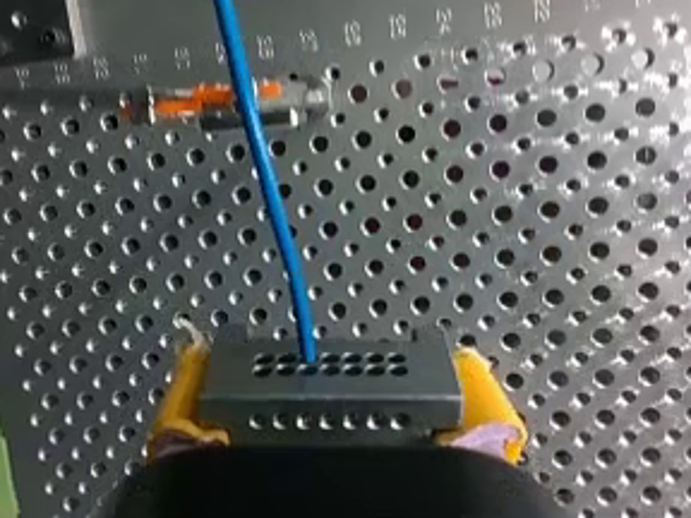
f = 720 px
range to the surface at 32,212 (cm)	35.8
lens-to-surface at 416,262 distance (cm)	34.6
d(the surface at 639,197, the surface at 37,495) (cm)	34.7
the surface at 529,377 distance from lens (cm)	34.5
